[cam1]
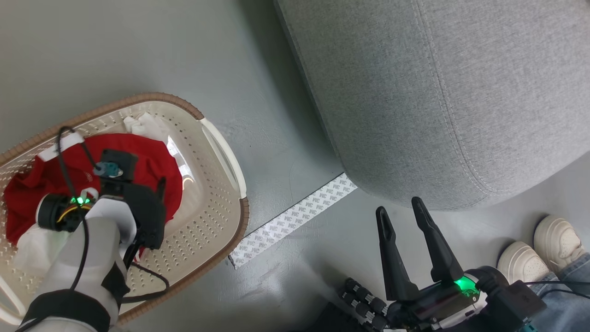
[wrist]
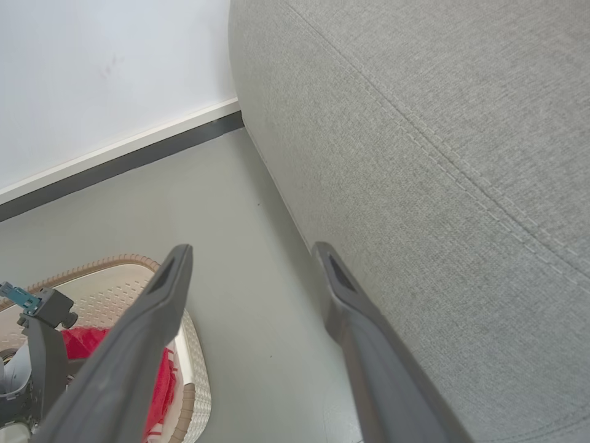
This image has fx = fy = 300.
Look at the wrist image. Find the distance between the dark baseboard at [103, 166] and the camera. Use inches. Roughly 23 inches.
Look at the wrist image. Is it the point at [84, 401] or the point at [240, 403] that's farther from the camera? The point at [240, 403].
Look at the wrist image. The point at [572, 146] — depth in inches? Roughly 6 inches.
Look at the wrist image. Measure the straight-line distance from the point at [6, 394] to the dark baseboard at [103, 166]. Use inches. Roughly 19 inches.
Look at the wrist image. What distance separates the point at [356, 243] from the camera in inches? Roughly 9 inches.
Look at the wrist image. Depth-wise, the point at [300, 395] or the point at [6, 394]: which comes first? The point at [6, 394].
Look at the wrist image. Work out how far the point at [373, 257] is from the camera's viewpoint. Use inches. Roughly 8 inches.
